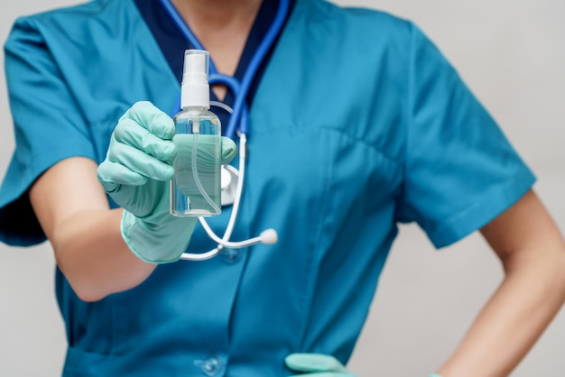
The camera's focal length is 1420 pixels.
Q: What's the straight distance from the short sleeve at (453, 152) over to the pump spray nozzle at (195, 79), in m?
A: About 0.438 metres.
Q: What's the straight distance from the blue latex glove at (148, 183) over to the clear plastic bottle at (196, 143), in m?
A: About 0.064 metres.
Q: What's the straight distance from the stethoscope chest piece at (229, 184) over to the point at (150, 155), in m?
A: About 0.217 metres.
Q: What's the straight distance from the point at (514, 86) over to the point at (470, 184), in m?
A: About 0.500 metres.
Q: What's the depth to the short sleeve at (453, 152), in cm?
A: About 145.2 centimetres.
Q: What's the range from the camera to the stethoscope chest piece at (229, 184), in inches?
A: About 50.8 inches.
